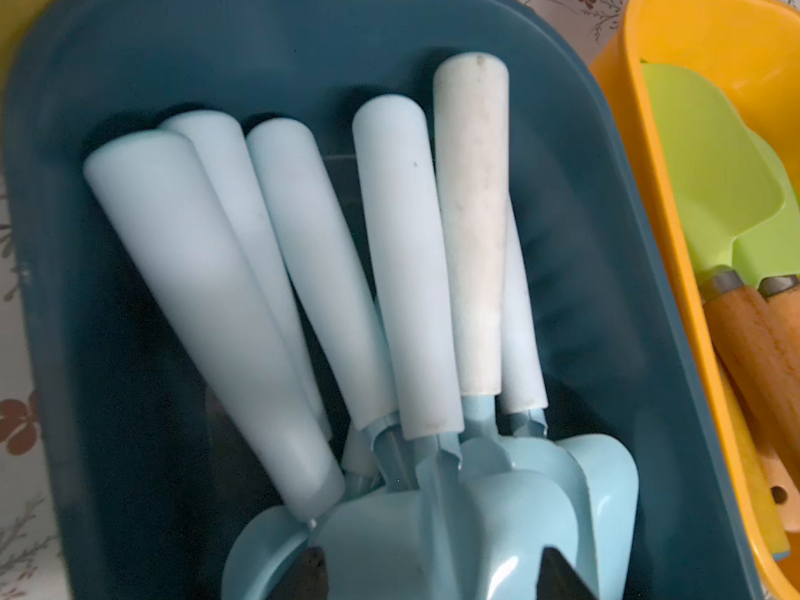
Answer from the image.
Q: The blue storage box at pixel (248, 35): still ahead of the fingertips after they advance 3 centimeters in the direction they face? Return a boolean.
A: True
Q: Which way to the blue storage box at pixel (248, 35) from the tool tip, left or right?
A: left
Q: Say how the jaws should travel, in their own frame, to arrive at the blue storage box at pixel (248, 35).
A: Left by 4.9 centimeters / up by 10.1 centimeters / forward by 7.5 centimeters
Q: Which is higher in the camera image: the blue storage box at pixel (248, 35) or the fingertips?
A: The blue storage box at pixel (248, 35)
